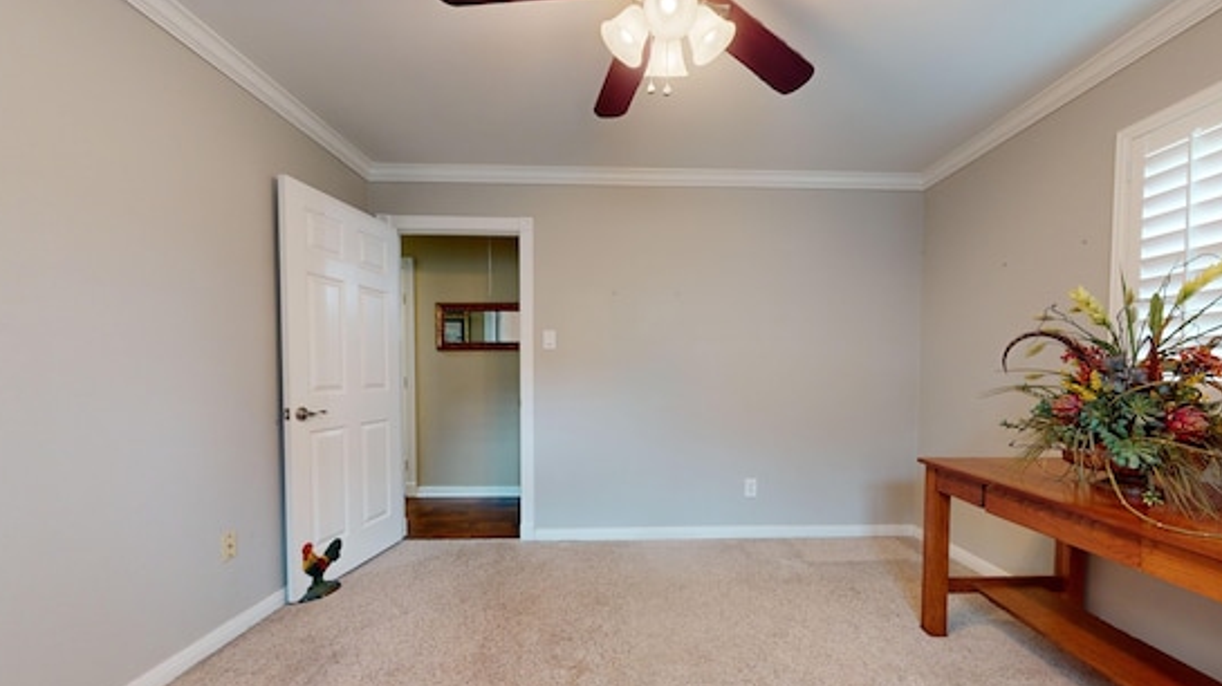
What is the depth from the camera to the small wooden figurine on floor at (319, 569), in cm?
234.0
